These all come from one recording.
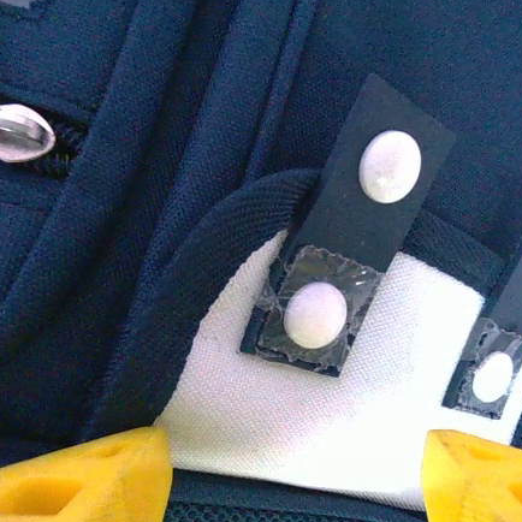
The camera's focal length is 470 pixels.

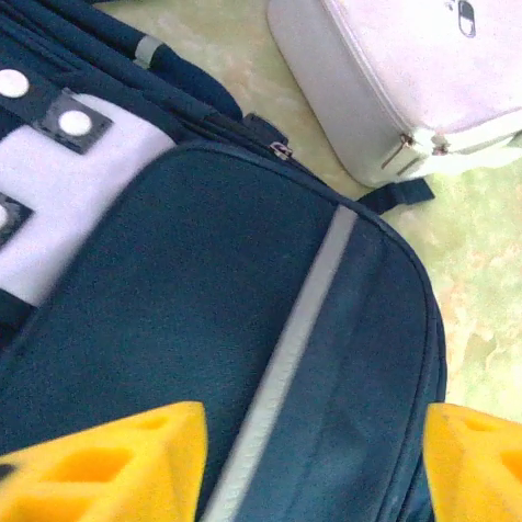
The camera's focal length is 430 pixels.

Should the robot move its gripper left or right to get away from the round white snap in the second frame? Right.
